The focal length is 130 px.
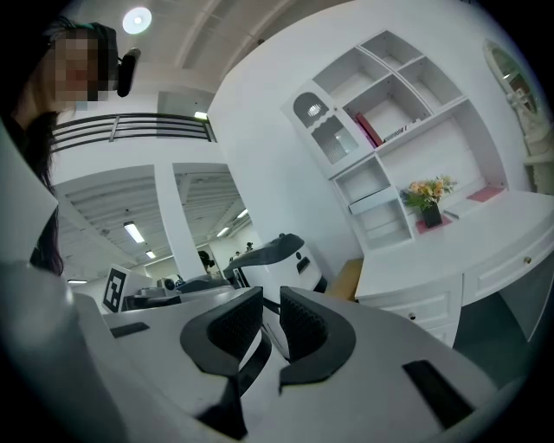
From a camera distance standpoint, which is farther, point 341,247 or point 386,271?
point 341,247

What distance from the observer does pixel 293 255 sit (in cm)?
83.2

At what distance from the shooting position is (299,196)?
1188 millimetres

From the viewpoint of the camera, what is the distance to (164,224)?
3.405 ft

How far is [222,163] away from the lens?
1850 mm

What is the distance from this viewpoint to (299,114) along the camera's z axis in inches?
28.81

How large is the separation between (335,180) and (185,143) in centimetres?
203.9

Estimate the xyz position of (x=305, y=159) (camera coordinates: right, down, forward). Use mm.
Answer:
(255, -541, 1057)

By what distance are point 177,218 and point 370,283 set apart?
159.0 centimetres

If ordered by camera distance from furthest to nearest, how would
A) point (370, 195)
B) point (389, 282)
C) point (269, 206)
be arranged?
point (269, 206) → point (370, 195) → point (389, 282)

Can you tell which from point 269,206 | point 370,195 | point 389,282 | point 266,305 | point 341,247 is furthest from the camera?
point 269,206

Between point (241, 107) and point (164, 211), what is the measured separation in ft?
5.334

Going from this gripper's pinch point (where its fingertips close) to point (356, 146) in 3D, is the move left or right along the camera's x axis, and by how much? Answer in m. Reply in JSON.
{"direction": "right", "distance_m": 0.439}

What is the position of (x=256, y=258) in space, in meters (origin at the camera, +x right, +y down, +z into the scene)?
(-0.128, 0.235, 0.818)

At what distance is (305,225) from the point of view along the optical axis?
1.203m

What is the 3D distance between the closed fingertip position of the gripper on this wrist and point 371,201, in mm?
680

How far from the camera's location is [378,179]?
737 mm

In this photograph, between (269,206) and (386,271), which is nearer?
(386,271)

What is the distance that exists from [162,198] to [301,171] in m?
1.421

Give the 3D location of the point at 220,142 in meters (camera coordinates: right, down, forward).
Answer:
(-0.944, -1.337, 1.899)

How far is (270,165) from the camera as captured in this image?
133.0 centimetres

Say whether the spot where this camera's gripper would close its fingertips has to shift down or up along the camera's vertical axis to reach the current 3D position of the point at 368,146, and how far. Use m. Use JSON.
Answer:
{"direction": "up", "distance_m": 0.446}

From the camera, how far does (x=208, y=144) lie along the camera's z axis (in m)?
1.779

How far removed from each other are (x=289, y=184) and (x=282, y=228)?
47.2 cm

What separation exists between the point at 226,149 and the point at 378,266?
227.4 centimetres

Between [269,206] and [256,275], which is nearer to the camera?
[256,275]

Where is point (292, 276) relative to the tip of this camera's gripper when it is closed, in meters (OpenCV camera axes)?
(0.102, 0.280, 0.653)
